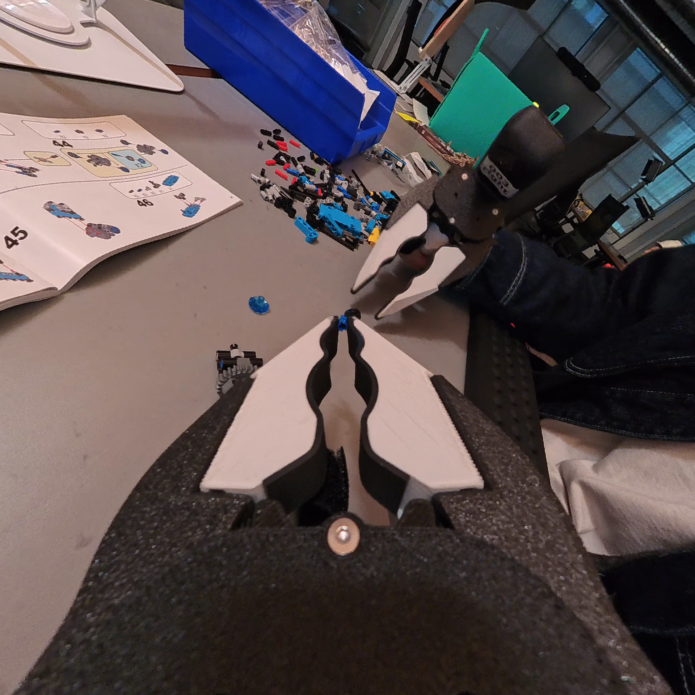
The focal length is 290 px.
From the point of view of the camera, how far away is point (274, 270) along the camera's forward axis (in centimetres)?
26.7

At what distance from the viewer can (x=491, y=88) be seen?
1.054 m

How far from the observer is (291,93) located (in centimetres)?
41.2

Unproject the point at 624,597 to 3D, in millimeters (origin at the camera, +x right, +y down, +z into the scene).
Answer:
(194, 175, 204)

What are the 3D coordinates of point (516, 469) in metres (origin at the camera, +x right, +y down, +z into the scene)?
(0.039, 0.028, 0.067)

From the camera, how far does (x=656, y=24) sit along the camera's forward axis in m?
3.823

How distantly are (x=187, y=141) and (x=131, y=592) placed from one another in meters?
0.387

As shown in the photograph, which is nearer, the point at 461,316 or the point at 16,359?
the point at 16,359

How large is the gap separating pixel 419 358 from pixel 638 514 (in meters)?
0.207

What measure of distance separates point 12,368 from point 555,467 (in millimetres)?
432

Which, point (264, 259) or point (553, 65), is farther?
point (553, 65)

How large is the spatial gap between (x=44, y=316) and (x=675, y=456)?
0.449 m

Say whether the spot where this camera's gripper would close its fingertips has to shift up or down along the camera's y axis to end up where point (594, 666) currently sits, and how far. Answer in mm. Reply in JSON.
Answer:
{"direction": "down", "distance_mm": 57}

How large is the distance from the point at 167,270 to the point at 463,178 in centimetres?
26.7

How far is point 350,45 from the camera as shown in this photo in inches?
156.24

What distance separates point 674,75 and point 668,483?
7114 millimetres

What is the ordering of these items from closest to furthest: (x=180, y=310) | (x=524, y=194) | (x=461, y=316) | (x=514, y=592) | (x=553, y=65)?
(x=514, y=592) → (x=180, y=310) → (x=461, y=316) → (x=524, y=194) → (x=553, y=65)

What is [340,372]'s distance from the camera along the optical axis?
0.787ft

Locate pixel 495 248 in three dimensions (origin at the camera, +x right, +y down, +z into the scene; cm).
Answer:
(18.6, -12.4, 36.8)

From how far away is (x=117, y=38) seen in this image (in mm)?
335

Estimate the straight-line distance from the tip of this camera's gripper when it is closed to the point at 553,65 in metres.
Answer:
7.149

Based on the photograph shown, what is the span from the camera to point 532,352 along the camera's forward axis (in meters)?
0.433

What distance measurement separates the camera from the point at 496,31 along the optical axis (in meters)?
4.794

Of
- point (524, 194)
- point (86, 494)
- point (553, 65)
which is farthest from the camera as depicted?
point (553, 65)

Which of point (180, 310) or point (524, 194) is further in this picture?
point (524, 194)

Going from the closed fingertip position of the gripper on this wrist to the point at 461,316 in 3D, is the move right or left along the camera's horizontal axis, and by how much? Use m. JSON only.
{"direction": "right", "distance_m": 0.161}

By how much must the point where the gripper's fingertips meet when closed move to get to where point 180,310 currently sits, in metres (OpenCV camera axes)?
(-0.113, -0.010, 0.045)
